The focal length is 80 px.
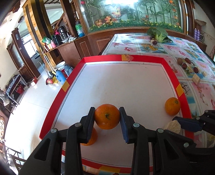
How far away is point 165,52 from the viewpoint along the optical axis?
25.8 cm

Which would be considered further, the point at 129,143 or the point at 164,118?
the point at 164,118

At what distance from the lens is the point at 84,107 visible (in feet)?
0.50

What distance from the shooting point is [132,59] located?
0.720 ft

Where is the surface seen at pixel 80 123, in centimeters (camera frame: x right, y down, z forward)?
(-2.8, 3.7, 7.9)

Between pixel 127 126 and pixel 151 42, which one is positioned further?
pixel 151 42

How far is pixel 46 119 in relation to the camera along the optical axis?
11.7 cm

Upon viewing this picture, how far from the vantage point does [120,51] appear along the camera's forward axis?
1.019ft

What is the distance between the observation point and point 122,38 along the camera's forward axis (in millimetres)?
438

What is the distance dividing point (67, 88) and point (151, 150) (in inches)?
8.24

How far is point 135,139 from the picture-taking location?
0.06 meters

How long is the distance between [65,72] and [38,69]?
257.2 cm

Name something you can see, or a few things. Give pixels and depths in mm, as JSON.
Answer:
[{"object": "red-rimmed tray", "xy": [173, 75], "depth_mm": 143}, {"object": "wooden cabinet", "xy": [83, 44], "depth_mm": 1192}]

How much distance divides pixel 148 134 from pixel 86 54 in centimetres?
147.3

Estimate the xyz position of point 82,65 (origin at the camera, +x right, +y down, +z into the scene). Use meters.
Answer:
(-0.075, -0.071, 0.242)

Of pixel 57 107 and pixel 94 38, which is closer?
pixel 57 107

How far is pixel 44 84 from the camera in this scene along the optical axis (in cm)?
183.6

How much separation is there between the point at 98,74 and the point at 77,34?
1.35 metres
